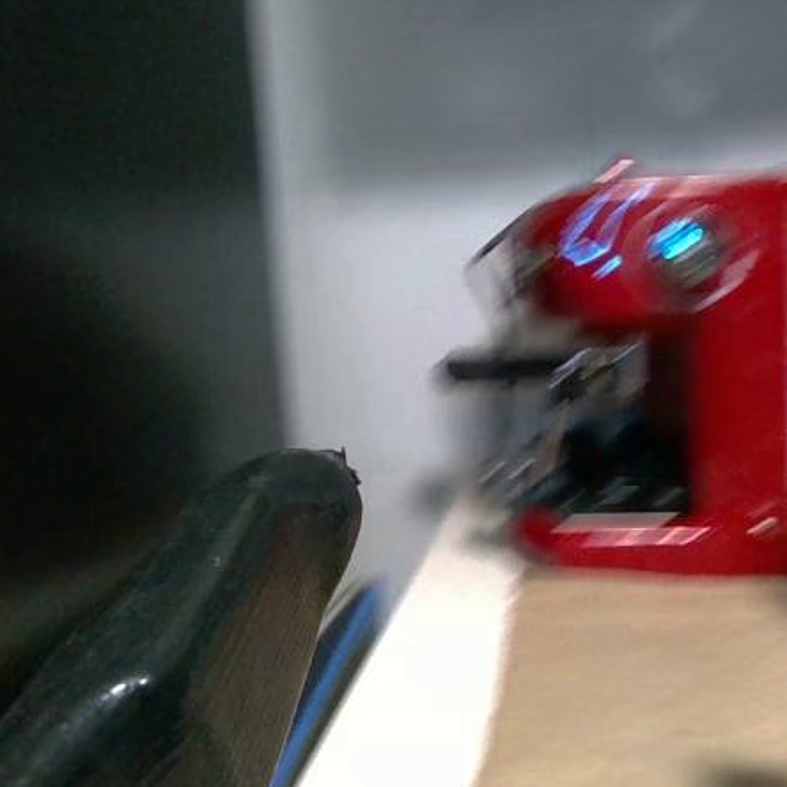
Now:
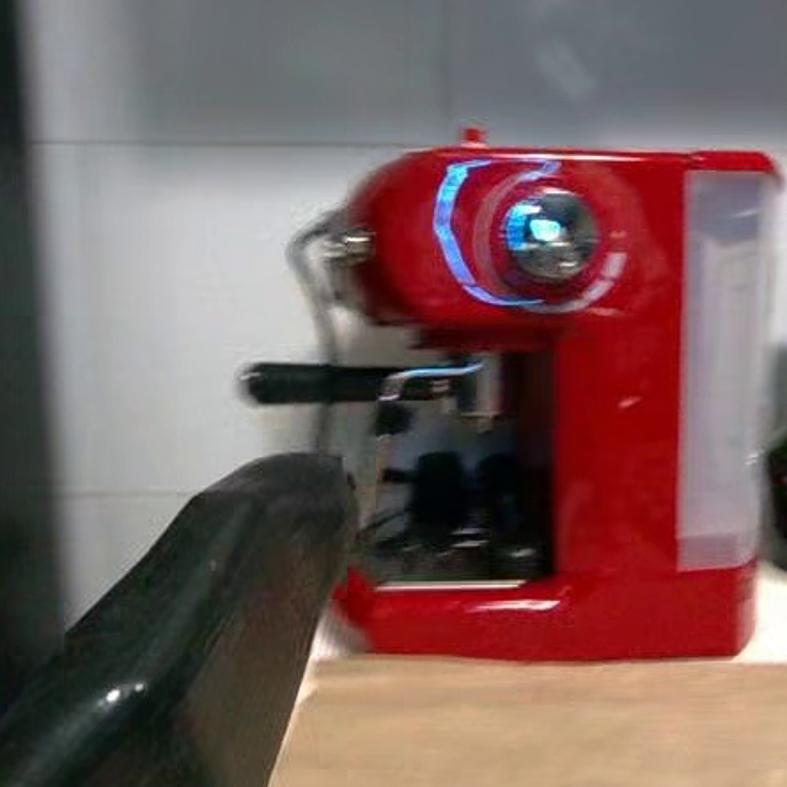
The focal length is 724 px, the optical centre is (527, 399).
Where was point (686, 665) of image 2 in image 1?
out of view
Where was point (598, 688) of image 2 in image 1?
[730, 599]
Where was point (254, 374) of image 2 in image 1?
[448, 364]
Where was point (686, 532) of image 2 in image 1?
out of view
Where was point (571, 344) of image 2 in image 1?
[701, 332]
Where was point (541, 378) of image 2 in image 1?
[676, 359]
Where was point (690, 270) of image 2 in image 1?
out of view
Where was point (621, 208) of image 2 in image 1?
[739, 223]
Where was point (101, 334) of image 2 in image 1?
[316, 336]
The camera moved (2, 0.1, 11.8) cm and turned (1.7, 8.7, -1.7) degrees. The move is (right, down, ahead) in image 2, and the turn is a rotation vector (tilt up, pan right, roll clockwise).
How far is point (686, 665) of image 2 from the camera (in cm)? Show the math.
In image 1: out of view, so can't triangulate
Estimated depth ~ 39.3 cm
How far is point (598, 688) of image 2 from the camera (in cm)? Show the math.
In image 1: (730, 599)
Lens distortion: small
Without the rotation = (730, 599) rotated by (-1.7, -8.7, 1.7) degrees = (611, 620)
Parallax in y = 620 - 688 = -68 px
Pixels from centre = 620 - 399 = 221 px
Depth = (focal length * move down - pixels from centre * move ahead) / parallax = (724 * 0.1 - 221 * 11.8) / (-68) = (72.4 - 2607.8) / (-68) = -2535.4 / (-68) = 37.3 cm
